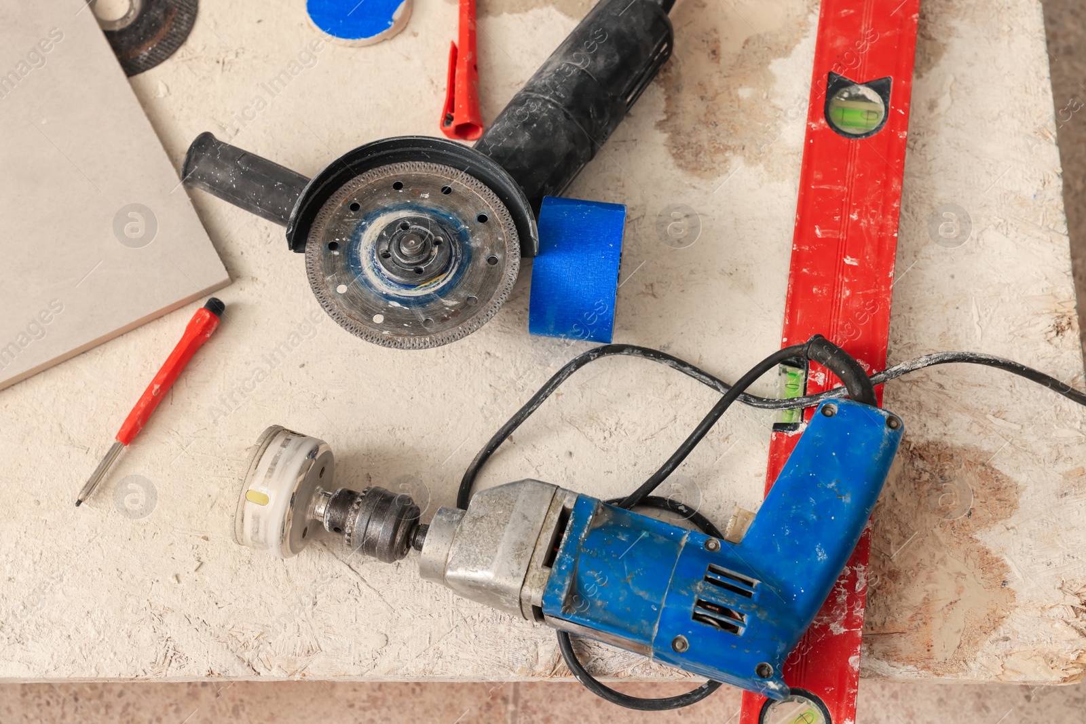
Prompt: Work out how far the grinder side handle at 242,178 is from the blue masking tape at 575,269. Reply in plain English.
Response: Somewhere around 8.5 inches.

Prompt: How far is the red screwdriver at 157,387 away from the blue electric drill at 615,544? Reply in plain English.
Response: About 12.3 inches, straight-line.

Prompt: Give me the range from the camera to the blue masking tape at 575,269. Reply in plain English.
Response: That's 23.4 inches.

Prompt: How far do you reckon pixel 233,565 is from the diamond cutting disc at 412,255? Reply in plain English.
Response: 8.9 inches or so.

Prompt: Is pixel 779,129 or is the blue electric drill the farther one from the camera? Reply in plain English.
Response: My answer is pixel 779,129.

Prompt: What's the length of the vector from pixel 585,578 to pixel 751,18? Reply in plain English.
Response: I'd say 15.9 inches.

